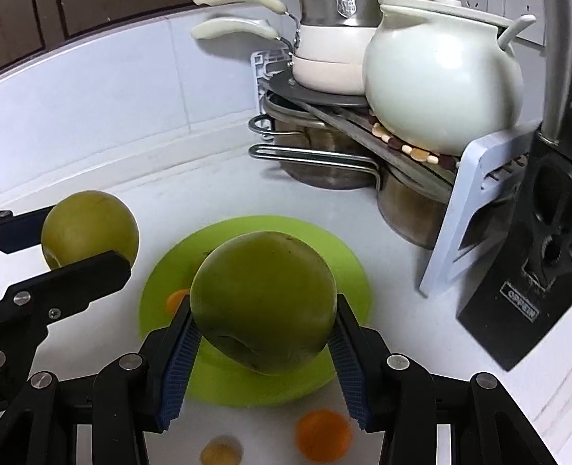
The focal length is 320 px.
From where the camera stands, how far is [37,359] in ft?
0.79

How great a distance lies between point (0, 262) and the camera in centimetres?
34.3

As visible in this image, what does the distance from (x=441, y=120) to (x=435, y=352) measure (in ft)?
0.65

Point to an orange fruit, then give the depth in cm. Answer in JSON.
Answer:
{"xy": [323, 436], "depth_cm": 17.7}

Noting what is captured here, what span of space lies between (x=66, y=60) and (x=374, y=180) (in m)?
0.50

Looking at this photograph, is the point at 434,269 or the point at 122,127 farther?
the point at 122,127

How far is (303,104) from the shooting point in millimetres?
366

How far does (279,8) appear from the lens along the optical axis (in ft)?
1.11

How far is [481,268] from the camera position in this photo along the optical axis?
1.035ft

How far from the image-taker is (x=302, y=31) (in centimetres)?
34.7

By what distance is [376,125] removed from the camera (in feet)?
0.96

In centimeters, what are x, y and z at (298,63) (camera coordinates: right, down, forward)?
(1.9, -21.9, 36.9)

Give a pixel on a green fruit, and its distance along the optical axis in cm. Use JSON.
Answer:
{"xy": [263, 302], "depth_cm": 8.7}

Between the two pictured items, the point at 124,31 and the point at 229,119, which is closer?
the point at 124,31

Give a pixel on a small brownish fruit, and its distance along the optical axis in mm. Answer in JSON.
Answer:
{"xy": [222, 455], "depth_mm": 178}

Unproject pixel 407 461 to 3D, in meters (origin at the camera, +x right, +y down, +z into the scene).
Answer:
(0.024, 0.045, 0.046)

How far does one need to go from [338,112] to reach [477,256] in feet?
0.74

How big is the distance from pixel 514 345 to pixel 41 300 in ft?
1.05

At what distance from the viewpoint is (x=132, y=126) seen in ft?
1.48

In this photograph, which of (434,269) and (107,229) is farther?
(434,269)
